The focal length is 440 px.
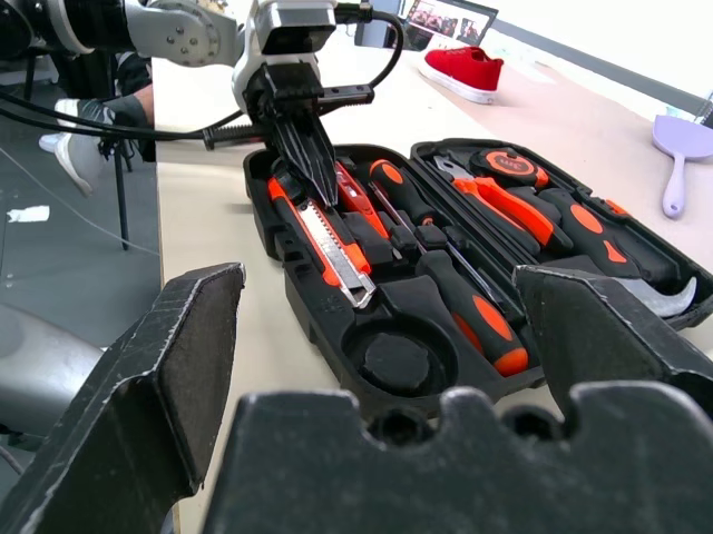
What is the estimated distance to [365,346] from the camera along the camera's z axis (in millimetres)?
227

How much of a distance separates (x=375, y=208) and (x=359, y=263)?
0.077m

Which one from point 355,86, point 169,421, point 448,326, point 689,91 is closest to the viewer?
point 169,421

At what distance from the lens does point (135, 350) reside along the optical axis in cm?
6.1

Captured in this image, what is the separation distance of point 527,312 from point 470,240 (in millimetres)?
211

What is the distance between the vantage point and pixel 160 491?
0.204 ft

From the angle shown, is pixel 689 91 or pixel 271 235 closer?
pixel 271 235

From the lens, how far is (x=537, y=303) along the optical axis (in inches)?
3.61

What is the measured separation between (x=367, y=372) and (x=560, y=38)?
951mm

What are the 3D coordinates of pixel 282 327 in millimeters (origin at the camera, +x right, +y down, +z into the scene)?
(-39, 36, 251)

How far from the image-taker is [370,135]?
49.9cm

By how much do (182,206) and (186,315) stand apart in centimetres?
28.7

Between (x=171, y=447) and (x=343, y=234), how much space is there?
223 millimetres

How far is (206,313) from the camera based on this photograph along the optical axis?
0.247 ft

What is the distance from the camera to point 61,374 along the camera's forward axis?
36.3 cm

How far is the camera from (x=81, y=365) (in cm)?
38.1

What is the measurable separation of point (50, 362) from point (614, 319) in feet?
1.368

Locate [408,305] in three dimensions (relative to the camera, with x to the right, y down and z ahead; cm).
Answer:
(3.1, 2.3, 24.3)

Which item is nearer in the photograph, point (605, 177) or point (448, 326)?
point (448, 326)

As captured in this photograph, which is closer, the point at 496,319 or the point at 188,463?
the point at 188,463

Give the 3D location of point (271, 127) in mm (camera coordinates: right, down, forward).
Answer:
(-57, -97, 313)

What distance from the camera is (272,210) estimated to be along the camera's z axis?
0.298 m

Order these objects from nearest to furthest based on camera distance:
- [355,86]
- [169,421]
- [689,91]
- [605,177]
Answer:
1. [169,421]
2. [355,86]
3. [605,177]
4. [689,91]
